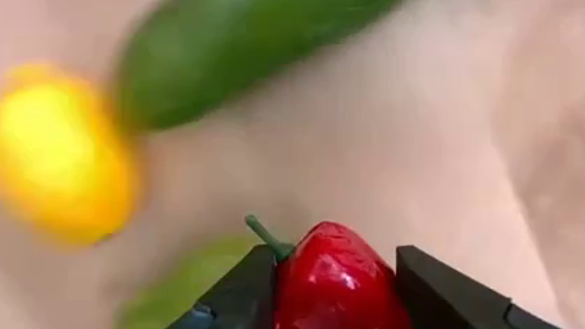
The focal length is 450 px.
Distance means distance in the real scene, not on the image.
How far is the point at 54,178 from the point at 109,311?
9.6 centimetres

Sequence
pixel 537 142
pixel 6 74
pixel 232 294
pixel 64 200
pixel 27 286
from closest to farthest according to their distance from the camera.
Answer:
pixel 232 294 < pixel 64 200 < pixel 537 142 < pixel 6 74 < pixel 27 286

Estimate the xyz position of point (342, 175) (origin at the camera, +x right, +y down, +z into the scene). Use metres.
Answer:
(0.022, 0.005, 0.199)

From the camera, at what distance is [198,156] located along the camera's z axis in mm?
205

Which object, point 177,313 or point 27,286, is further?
point 27,286

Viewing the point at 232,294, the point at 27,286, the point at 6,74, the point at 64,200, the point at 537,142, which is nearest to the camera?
the point at 232,294

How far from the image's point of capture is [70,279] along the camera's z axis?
0.226 metres

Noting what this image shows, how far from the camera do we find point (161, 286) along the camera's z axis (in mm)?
185

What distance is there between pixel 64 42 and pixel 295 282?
16.7cm

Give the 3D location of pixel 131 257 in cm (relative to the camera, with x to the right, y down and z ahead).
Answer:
(-7.9, 4.6, 21.9)

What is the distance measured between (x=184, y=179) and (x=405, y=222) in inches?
4.01

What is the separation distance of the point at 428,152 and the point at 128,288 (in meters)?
0.158

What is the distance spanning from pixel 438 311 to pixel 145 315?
0.141 meters

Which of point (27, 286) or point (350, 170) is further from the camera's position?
point (27, 286)

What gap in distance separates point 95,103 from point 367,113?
4.21 inches

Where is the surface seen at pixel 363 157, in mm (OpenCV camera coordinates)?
(30, -3, 197)

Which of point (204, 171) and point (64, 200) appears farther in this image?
point (204, 171)

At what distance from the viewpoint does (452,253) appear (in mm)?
200

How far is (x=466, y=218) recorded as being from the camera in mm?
197

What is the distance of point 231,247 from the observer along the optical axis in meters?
0.174

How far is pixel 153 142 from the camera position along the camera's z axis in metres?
0.206

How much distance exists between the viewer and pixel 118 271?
0.222m

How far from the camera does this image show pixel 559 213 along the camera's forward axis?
192 millimetres
